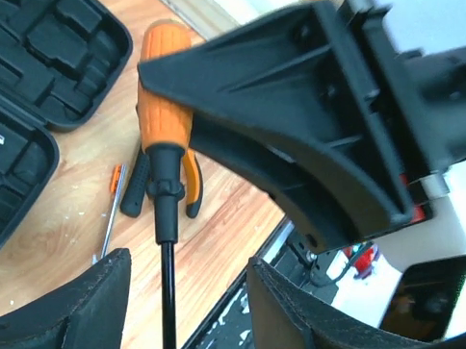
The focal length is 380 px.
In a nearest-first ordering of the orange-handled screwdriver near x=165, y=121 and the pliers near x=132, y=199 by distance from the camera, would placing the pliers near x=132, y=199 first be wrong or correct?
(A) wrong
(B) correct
A
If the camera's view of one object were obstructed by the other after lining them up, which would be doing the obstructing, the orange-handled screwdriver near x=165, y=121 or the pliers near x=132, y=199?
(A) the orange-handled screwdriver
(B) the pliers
A
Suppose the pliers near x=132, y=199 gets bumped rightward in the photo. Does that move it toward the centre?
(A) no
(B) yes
B
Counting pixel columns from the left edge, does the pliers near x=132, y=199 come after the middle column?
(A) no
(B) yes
A
